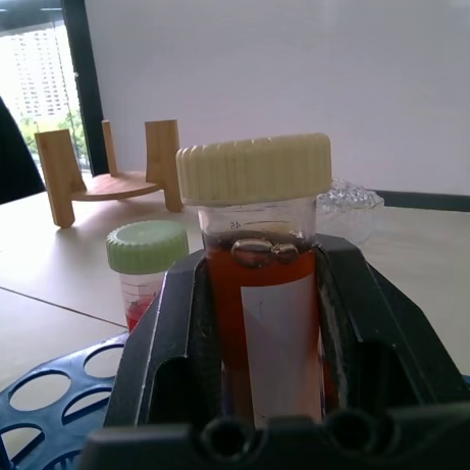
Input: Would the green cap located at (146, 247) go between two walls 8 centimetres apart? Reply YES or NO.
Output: YES
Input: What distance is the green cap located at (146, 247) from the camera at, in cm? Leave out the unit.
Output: 15.5
